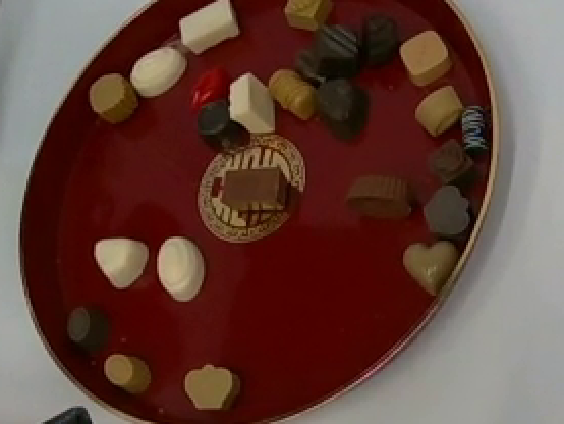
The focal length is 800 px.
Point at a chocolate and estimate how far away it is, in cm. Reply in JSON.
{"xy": [341, 100], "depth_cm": 44.4}
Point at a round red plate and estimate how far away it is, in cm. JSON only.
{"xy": [300, 308], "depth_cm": 43.4}
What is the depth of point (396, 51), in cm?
45.5
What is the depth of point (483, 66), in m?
0.408
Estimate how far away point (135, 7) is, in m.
0.557
